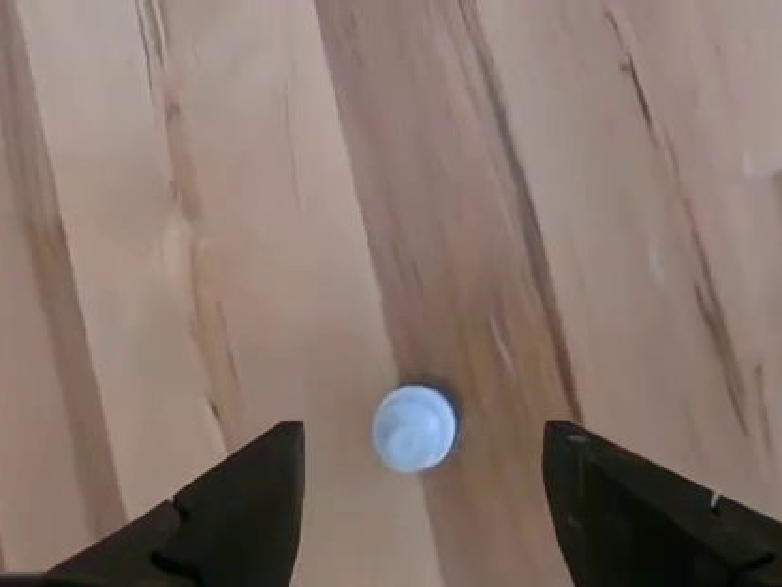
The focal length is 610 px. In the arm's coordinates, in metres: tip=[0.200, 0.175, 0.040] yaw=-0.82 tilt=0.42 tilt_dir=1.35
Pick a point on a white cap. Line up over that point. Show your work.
White cap: pixel (414, 426)
Going straight down, the gripper lands at: (443, 428)
Error right in the image ≈ -0.006 m
Error up in the image ≈ 0.000 m
Image right, in the arm's axes = (cos(yaw), sin(yaw)) = (cos(-0.82), sin(-0.82)) = (0.682, -0.731)
Image up, in the arm's axes = (-sin(yaw), cos(yaw)) = (0.731, 0.682)
Move = error right × image right + error up × image up = -0.006 × (0.682, -0.731) + 0.000 × (0.731, 0.682) = (-0.004, 0.004) m
Goal = tip + move = (0.200, 0.175) + (-0.004, 0.004) = (0.196, 0.179) m
Distance to move = √((-0.004)² + 0.004²) = 0.006 m
Lined up before the move (within 0.02 m)? 0.006 < 0.02, so yes
